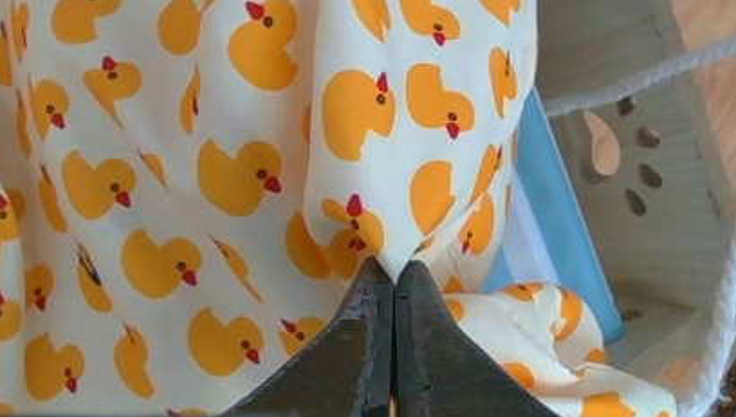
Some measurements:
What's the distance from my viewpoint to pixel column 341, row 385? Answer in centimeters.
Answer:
Maybe 8.6 cm.
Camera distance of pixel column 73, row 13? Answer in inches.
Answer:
It's 7.7 in away.
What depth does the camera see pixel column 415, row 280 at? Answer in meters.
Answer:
Pixel column 415, row 280 sits about 0.126 m away.
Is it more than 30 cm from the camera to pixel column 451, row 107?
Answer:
no
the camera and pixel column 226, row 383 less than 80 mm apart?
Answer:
no
